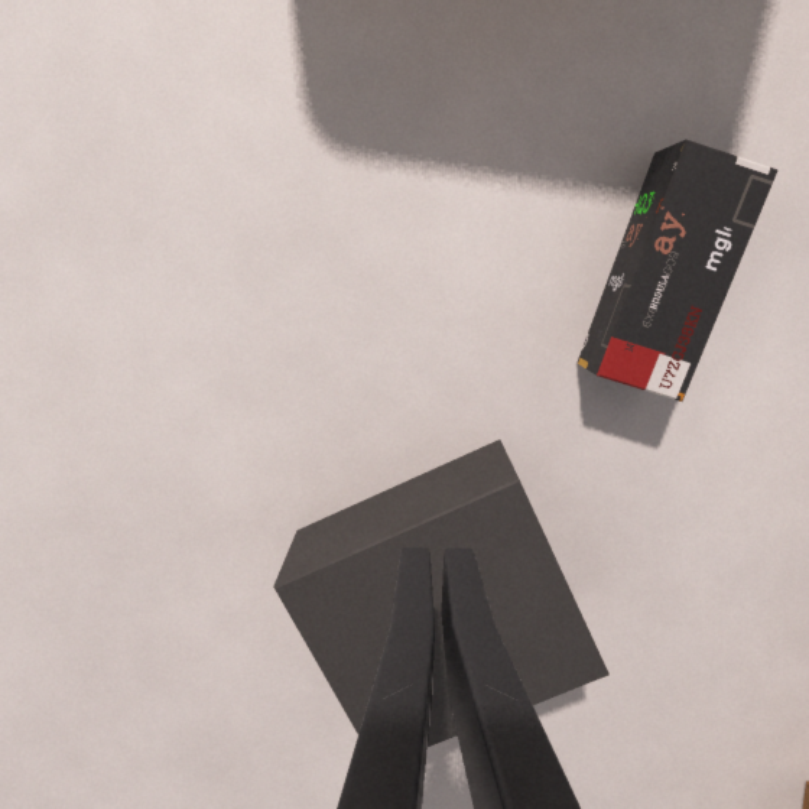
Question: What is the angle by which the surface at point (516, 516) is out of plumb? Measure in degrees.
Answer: 90 deg

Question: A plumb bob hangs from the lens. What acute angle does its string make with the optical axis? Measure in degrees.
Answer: 13 deg

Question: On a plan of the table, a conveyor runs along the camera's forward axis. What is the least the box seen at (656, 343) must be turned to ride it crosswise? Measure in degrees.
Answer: 73 deg

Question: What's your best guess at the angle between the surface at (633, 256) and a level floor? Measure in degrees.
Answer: 90 deg

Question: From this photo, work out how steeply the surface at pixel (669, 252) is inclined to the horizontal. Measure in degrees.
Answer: 0 deg

